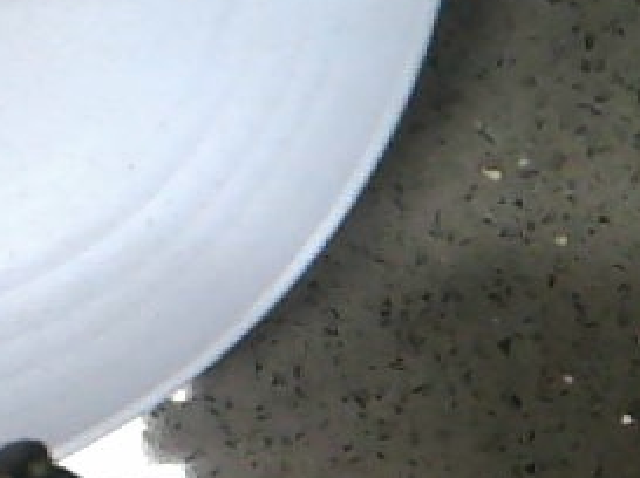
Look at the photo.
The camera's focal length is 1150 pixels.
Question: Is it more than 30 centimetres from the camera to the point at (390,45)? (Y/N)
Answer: N

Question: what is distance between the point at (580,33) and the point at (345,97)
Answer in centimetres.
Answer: about 5.3 centimetres

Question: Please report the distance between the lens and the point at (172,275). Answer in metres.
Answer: about 0.213 metres

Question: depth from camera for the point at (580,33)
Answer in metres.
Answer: about 0.223 metres

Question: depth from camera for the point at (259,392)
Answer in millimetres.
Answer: about 225 millimetres

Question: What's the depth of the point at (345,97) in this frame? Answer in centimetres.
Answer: about 20.5 centimetres

